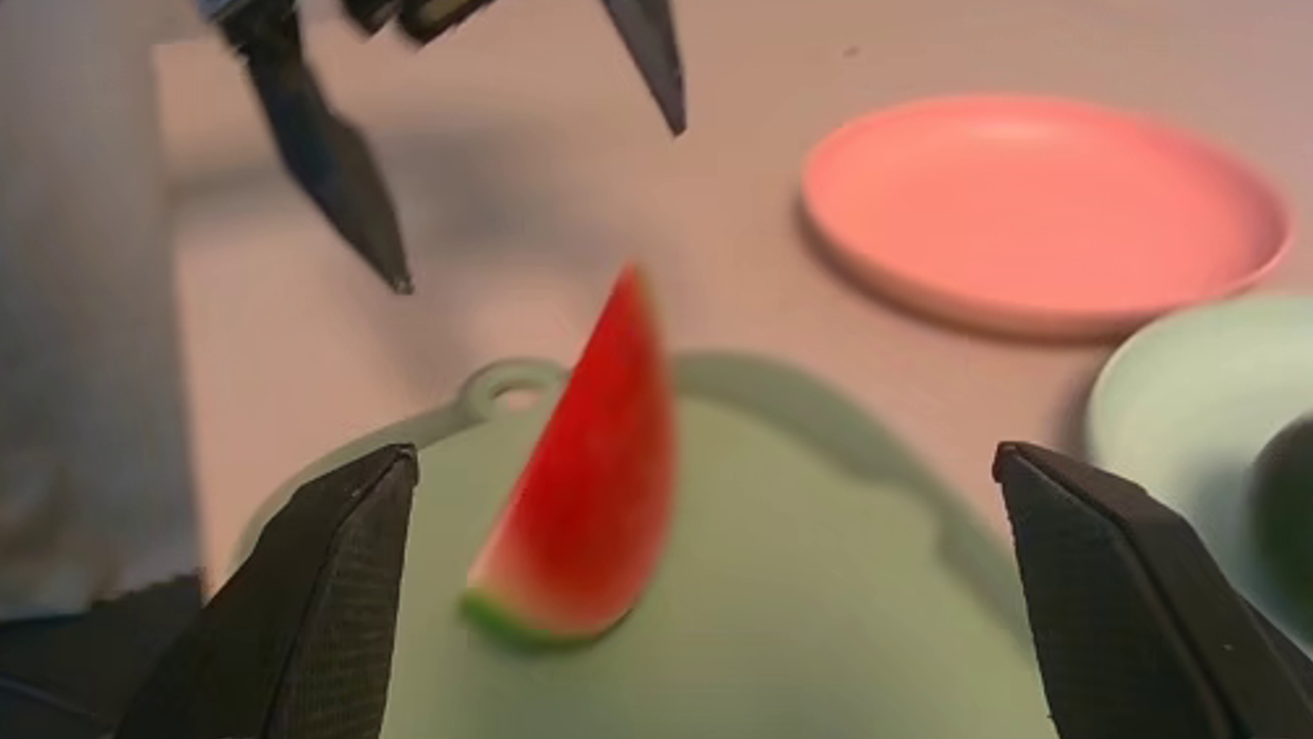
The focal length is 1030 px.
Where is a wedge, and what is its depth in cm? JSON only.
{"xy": [583, 479], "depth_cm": 26.6}
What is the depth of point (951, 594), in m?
0.287
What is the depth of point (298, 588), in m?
0.095
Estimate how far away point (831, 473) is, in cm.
32.7
